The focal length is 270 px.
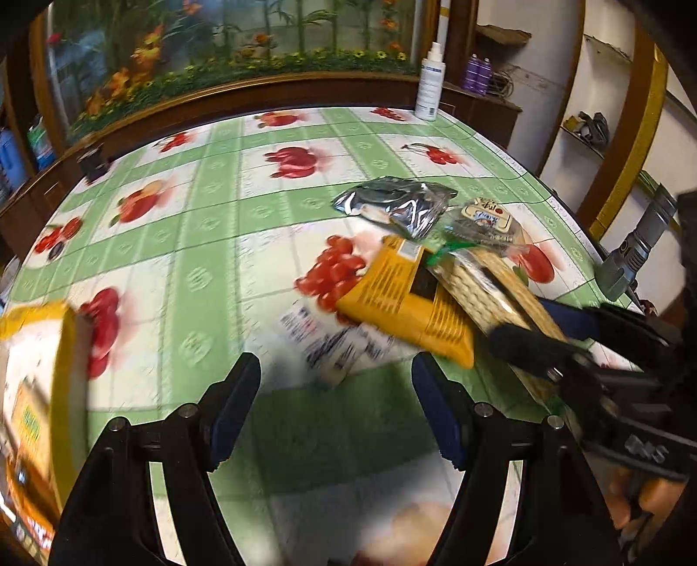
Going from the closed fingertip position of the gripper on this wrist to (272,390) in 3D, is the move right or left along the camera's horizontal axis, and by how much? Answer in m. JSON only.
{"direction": "left", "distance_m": 0.036}

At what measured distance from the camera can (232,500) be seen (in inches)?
3.97

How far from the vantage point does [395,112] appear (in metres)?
0.462

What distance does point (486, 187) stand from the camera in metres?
0.292

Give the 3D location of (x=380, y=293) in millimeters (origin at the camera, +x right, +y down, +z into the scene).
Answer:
(24, 4, 143)

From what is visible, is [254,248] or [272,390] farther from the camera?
[254,248]

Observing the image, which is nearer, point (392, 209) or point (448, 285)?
point (448, 285)

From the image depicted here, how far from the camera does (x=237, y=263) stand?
199 mm

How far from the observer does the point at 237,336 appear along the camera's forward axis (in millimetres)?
162

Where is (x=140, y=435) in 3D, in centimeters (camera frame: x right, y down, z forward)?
(-6.3, 4.9, 6.0)

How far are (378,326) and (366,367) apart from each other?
1.12 inches

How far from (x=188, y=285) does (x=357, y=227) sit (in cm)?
14.7

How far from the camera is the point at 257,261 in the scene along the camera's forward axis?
20.0cm

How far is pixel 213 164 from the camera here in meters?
0.305

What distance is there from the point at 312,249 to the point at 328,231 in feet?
0.082

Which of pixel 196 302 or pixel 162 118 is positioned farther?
pixel 162 118

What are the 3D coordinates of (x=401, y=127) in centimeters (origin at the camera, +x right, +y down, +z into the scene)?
(11.5, -27.6, 40.0)

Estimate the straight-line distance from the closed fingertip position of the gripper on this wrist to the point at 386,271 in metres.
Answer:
0.058

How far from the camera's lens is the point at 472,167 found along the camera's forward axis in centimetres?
32.4

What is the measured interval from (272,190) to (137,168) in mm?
285

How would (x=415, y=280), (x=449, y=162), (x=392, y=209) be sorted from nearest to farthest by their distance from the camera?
(x=415, y=280)
(x=392, y=209)
(x=449, y=162)

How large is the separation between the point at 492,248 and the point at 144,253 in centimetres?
30.2

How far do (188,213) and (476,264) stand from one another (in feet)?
0.853

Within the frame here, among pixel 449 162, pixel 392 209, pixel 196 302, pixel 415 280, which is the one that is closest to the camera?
pixel 415 280

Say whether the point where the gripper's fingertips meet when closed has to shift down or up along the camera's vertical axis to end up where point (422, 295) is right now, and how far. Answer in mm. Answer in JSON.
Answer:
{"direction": "up", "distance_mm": 29}

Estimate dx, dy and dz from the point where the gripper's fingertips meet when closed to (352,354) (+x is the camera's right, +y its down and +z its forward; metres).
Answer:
(0.009, 0.001, 0.007)

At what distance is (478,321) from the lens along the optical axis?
0.118 meters
